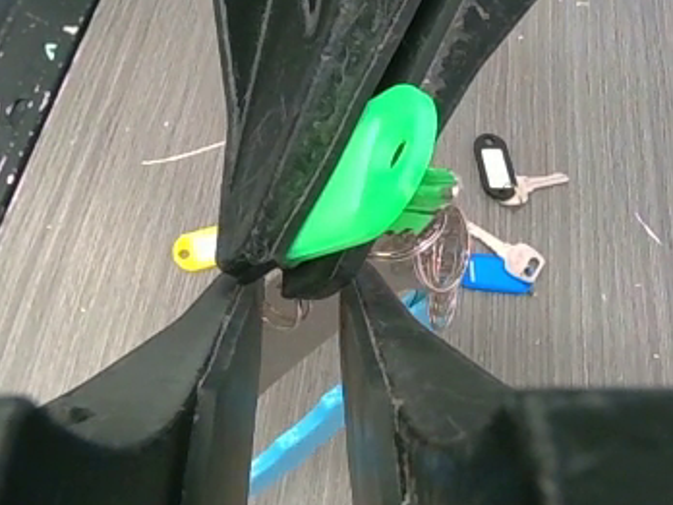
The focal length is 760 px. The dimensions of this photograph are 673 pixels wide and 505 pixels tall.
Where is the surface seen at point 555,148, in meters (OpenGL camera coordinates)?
(0.143, 0.068, -0.495)

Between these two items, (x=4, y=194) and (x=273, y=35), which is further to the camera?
(x=4, y=194)

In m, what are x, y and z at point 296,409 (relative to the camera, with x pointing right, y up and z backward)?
(-0.020, -0.079, -0.395)

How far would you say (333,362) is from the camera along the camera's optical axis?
0.408 metres

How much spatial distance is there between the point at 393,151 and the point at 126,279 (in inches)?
13.11

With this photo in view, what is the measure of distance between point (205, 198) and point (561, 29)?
291 millimetres

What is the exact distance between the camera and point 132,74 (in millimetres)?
463

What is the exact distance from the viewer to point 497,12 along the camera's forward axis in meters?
0.107

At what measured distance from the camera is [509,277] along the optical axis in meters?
0.444

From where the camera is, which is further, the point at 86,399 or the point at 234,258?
the point at 234,258

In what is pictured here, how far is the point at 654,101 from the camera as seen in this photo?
52.6 cm

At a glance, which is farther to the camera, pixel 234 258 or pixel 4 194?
pixel 4 194

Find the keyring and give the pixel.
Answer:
[443, 254]

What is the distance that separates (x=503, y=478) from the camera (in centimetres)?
4.3

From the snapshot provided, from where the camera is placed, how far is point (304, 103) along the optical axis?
104mm

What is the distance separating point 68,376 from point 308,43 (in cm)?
31.4

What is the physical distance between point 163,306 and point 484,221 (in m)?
0.195

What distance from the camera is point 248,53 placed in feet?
0.426
